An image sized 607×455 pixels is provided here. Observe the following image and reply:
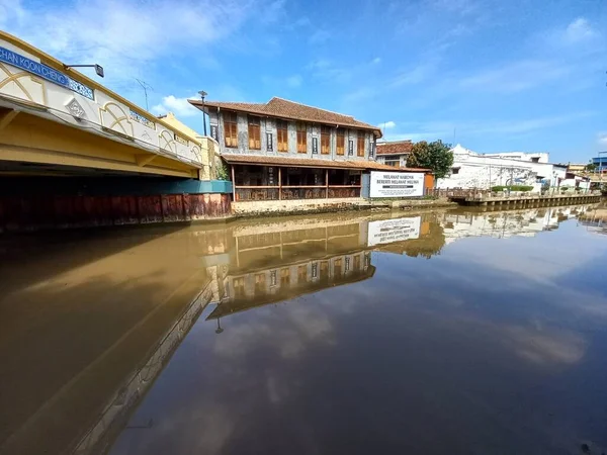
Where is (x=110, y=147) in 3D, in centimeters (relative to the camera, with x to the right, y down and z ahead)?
(-549, -229, 771)

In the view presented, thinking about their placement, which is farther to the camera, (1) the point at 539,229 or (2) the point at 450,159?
(2) the point at 450,159

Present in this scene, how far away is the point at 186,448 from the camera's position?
2381 millimetres

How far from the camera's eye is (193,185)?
14.5 m

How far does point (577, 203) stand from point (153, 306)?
47.9 meters

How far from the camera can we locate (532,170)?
3778 centimetres

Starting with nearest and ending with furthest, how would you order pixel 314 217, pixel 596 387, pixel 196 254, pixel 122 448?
1. pixel 122 448
2. pixel 596 387
3. pixel 196 254
4. pixel 314 217

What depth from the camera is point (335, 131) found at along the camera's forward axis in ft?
73.3

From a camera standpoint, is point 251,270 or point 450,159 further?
point 450,159

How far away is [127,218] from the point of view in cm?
1374

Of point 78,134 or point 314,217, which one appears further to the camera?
point 314,217

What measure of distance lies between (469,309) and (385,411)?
3.17 metres

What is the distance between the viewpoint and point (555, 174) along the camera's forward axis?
42.3 meters

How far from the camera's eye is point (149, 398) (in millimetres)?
2961

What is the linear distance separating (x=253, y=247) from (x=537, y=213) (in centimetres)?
2542

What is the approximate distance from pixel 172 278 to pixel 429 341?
19.1ft

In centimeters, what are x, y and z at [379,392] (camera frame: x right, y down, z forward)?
(85, 183, 299)

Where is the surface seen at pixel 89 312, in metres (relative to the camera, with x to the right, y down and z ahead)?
(-3.92, 1.57, 4.96)

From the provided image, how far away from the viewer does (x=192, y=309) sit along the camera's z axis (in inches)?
201

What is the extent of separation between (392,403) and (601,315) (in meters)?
4.85

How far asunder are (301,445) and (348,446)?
1.35ft

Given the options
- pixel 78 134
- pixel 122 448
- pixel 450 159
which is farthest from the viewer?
pixel 450 159

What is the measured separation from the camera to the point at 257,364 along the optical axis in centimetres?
351
